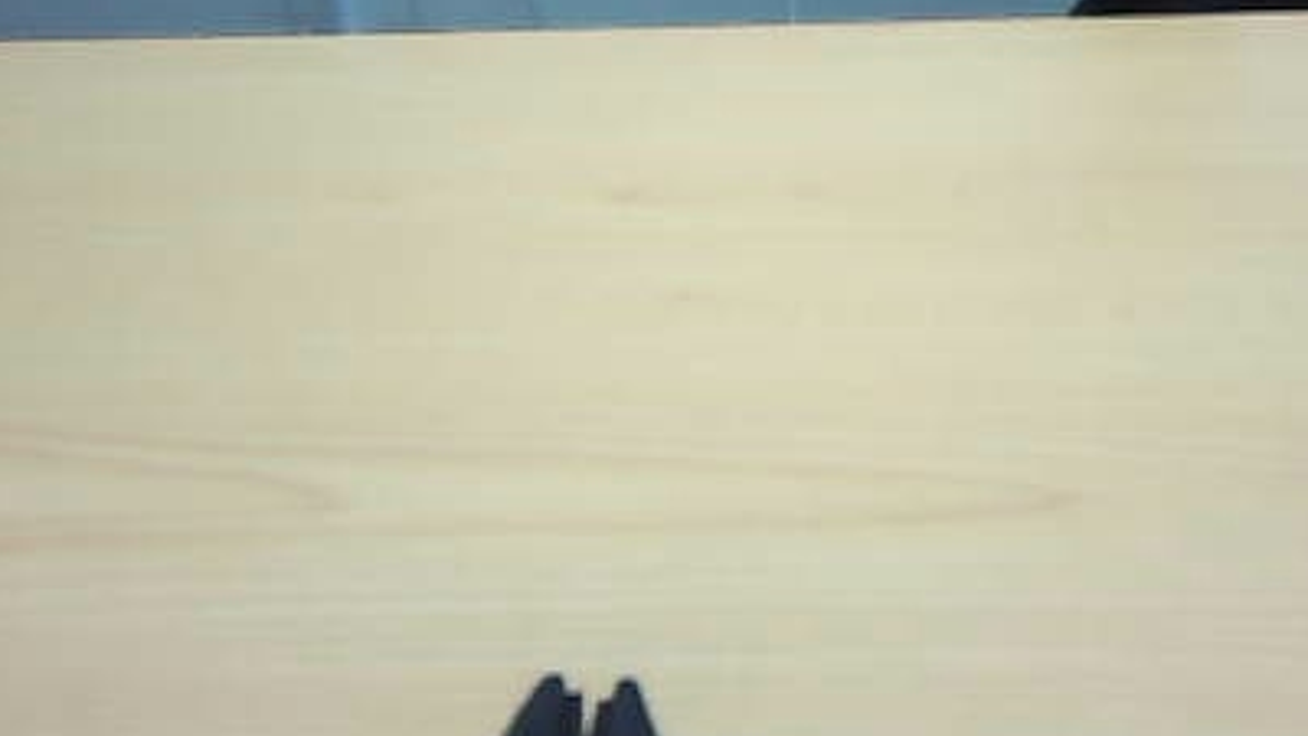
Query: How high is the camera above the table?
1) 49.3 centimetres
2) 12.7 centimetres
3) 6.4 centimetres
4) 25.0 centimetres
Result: 4)
